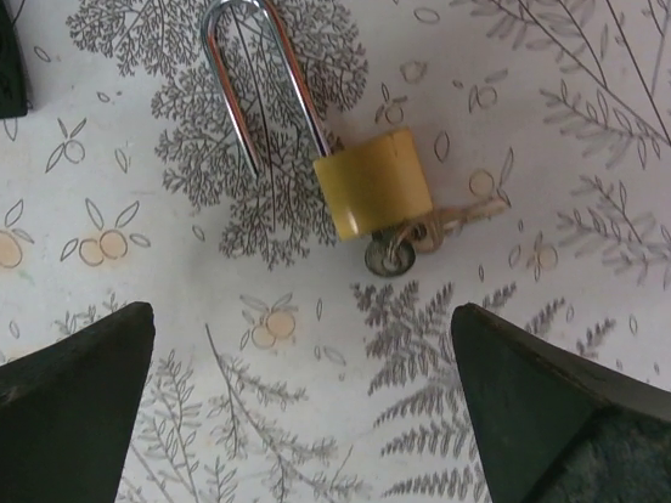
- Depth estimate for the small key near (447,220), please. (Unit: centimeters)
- Looks like 17.2cm.
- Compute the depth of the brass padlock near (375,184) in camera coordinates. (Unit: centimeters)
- Looks like 15.3cm.
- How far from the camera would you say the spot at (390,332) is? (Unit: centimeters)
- Close to 18.1cm.
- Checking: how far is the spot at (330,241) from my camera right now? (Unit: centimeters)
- That's 17.1cm.
